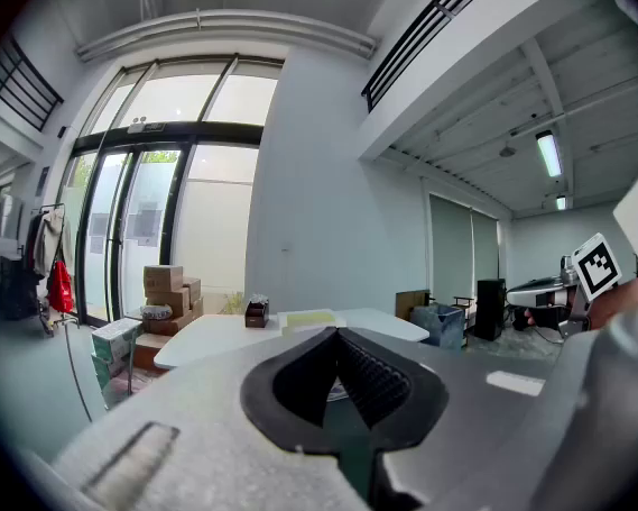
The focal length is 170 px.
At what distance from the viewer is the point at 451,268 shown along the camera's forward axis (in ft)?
8.075

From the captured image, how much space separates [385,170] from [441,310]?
6.646ft

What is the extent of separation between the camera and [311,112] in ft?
5.683

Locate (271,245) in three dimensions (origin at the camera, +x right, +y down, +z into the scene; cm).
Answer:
(-45.1, -9.4, 159.7)

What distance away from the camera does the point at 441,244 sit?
7.864 feet

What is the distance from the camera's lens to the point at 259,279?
1560 millimetres

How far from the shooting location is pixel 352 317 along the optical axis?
1.036 meters

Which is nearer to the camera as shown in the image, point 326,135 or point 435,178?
point 326,135

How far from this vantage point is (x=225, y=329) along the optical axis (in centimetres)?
77.8

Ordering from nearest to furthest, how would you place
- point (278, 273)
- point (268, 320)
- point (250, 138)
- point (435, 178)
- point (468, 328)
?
1. point (268, 320)
2. point (278, 273)
3. point (250, 138)
4. point (435, 178)
5. point (468, 328)

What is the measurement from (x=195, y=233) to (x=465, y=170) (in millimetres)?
3986

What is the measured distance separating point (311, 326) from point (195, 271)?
154.6cm

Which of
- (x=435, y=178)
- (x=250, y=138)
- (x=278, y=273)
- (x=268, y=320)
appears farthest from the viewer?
(x=435, y=178)

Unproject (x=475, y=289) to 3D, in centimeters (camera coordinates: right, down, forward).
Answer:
(329.0, 77.0, 272.3)

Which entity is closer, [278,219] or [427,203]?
[278,219]

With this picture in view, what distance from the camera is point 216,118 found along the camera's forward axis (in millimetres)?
1705

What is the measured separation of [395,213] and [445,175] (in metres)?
1.386

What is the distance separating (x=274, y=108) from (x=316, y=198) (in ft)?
4.236

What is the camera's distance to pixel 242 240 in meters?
1.817

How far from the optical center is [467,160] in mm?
1770

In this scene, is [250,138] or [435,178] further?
[435,178]

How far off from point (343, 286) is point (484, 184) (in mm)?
3413

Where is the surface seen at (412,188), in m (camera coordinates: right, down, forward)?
(1.316, -0.954, 2.086)
